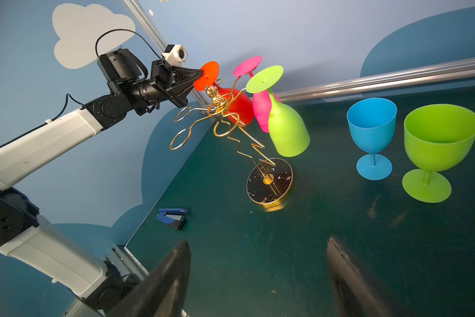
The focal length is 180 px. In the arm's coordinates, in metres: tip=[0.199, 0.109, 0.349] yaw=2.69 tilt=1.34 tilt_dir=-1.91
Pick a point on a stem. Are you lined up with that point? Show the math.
Stem: at (424, 181)
Spot straight below the gripper: below the picture
Offset right in the picture ≈ 0.233 m
Offset up in the picture ≈ 0.185 m
Picture right, in the arm's axes = (cos(yaw), sin(yaw)) = (cos(2.69), sin(2.69)) = (-0.900, 0.436)
Picture up, in the arm's axes = (-sin(yaw), cos(yaw)) = (-0.436, -0.900)
Move = offset right × picture right + offset up × picture up = 0.233 × (-0.900, 0.436) + 0.185 × (-0.436, -0.900) = (-0.290, -0.065) m
Target = tip + move = (0.199, 0.109) + (-0.290, -0.065) = (-0.091, 0.044) m
Length of the move = √((-0.290)² + (-0.065)²) = 0.297 m
Lined up (within 0.02 m)? 0.297 ≥ 0.02, so no
